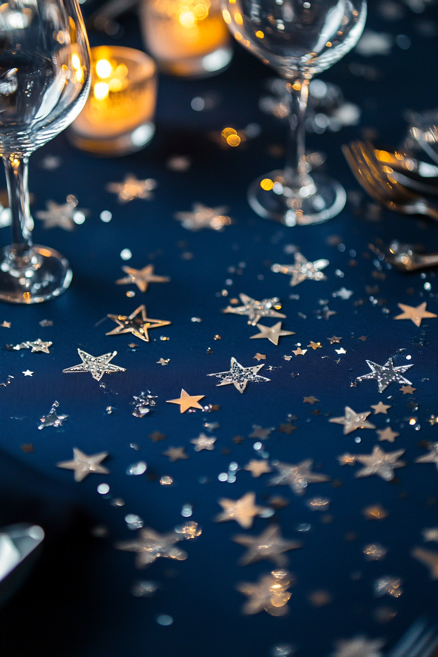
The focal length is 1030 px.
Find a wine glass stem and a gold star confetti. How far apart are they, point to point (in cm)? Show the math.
Wine glass stem: at (297, 136), depth: about 69.4 cm
Gold star confetti: at (266, 546), depth: about 50.8 cm
Gap across the image: about 24.0 cm
Depth gap = 69.4 - 50.8 = 18.6 cm
Straight-line distance = sqrt(gap across the image^2 + depth gap^2) = sqrt(24.0^2 + 18.6^2) = 30.4 cm
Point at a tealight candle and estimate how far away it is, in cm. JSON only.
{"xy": [117, 102], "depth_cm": 70.5}
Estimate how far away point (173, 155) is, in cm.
73.3
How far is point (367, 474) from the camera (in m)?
0.536
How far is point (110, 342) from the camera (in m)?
0.597
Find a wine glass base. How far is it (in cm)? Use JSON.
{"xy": [295, 200], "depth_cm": 69.5}
